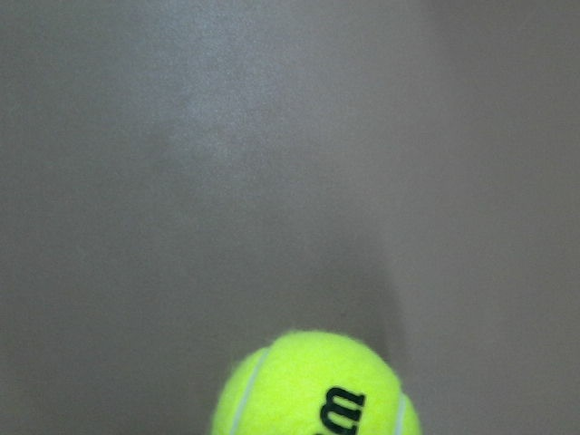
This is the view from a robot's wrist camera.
Along the camera's viewing axis, point [420, 413] is 17.7 cm out.
Relative to the camera, point [126, 132] sits at a depth of 17.8 cm.
The depth of point [255, 349] is 17.1 cm.
Measured from the camera, point [562, 14] is 22.3 cm away.
The camera's distance to point [64, 248] comes out to 16.7 cm.
The distance from point [64, 248] to point [380, 417] is 13.3 cm.
Seen from the camera, point [391, 104] lies at a depth of 19.9 cm.
